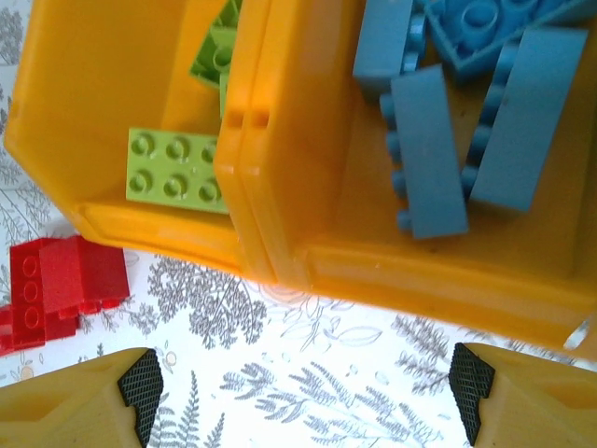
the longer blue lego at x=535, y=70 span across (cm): 2.5
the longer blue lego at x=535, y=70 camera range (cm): 12.4
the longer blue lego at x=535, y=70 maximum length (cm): 6.3
